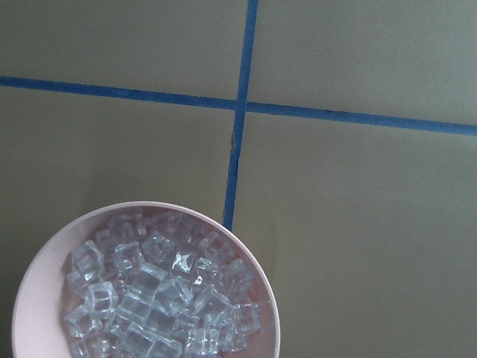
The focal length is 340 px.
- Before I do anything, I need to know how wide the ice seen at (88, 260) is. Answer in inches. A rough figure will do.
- Roughly 1 in.
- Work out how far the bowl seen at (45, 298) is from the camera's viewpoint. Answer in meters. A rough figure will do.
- 0.29 m from the camera.
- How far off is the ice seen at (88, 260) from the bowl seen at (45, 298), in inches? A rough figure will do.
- About 2 in, straight-line.
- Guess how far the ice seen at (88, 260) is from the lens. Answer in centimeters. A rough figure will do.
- I'd say 29 cm.
